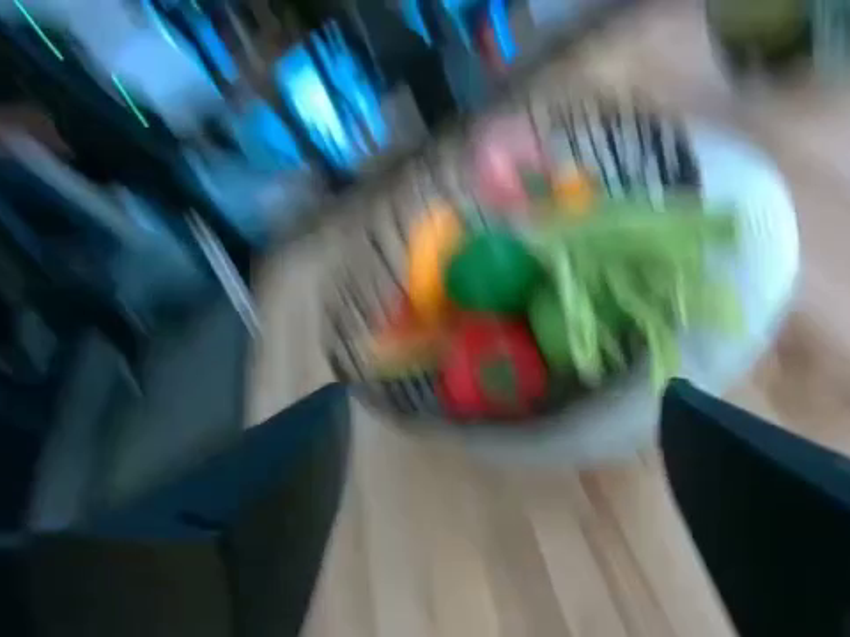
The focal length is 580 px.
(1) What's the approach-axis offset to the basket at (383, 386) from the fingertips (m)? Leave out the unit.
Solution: 0.331
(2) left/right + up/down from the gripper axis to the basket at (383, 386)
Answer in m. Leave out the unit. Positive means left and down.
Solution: [0.077, 0.164]
